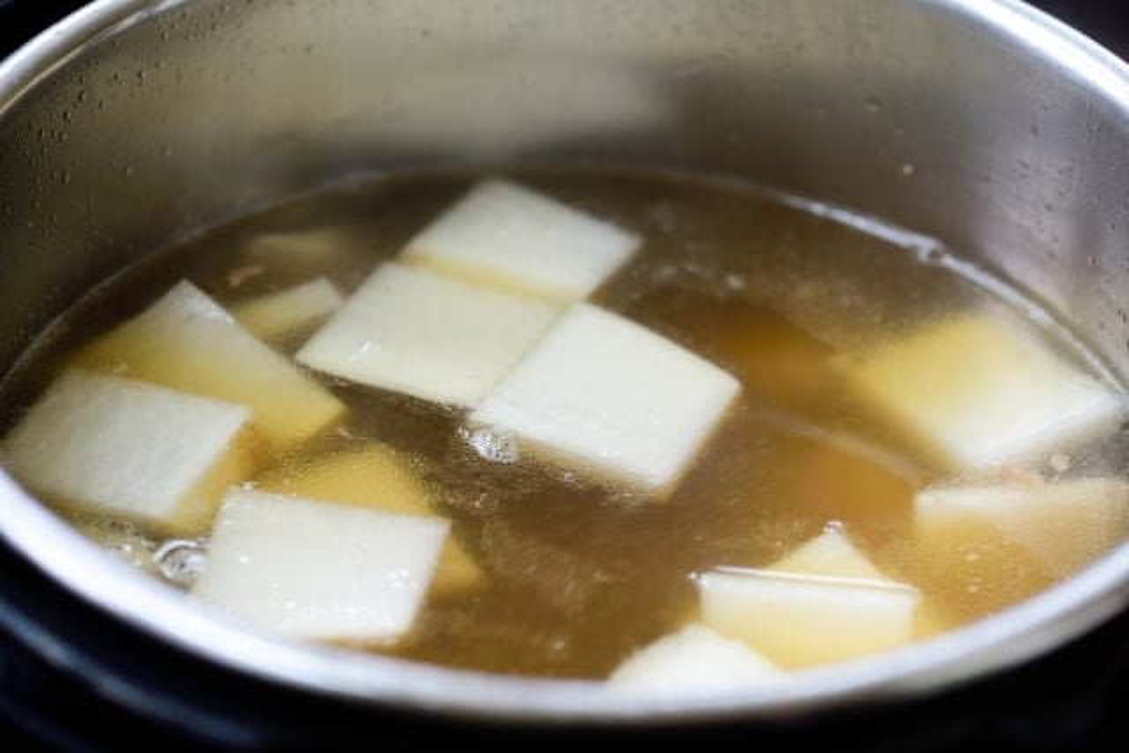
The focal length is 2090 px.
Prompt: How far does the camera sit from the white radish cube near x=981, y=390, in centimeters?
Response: I'd say 36.4 centimeters.

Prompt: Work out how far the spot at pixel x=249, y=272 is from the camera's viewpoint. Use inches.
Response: Approximately 15.2 inches.

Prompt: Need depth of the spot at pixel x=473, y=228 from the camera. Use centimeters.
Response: Maybe 39.4 centimeters.

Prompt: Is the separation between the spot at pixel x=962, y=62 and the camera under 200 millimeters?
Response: no

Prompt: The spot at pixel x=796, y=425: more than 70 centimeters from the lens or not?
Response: no

